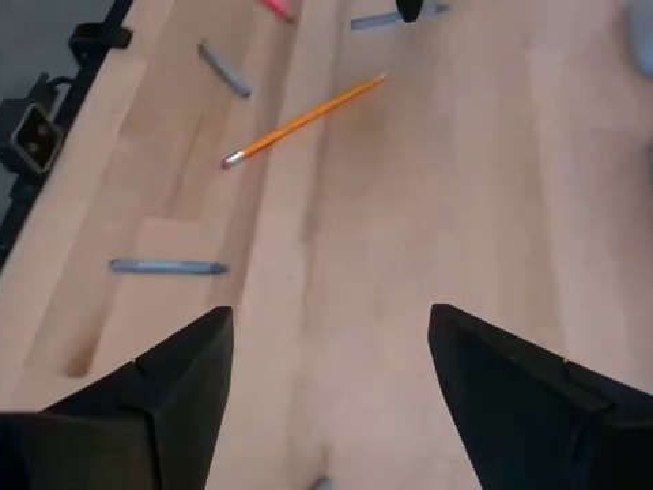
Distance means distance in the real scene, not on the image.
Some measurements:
point-to-point distance pixel (42, 402)–pixel (635, 196) = 0.487 m.
viewer distance to pixel (234, 468) = 0.270 m.
pixel (422, 248)–pixel (234, 468) distance = 0.208 m.
sensor-to-pixel (635, 196) distance = 0.394 m.
lens-to-pixel (49, 89) distance = 0.354 m.
lens-to-pixel (42, 402) distance = 0.274 m.
pixel (422, 248) distance to camera = 0.353 m.
pixel (533, 176) depth estimate = 0.395 m.
